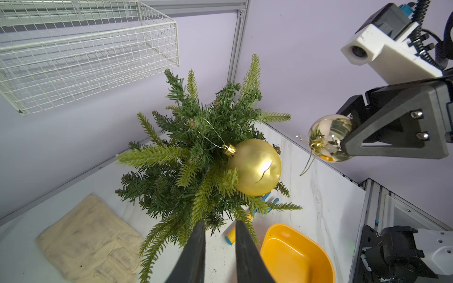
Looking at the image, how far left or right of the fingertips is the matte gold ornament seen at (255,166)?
3.1 centimeters right to line up with the matte gold ornament seen at (255,166).

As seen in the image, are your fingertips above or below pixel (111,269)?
In the image, the fingertips are above pixel (111,269).

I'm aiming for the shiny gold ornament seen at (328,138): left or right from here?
Pretty sure it's right.

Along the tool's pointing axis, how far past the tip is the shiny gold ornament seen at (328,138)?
11.5 centimeters in the pointing direction.

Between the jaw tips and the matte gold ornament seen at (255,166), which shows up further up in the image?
In the image, the matte gold ornament seen at (255,166) appears further up.

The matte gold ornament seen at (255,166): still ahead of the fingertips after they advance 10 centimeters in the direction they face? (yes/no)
no

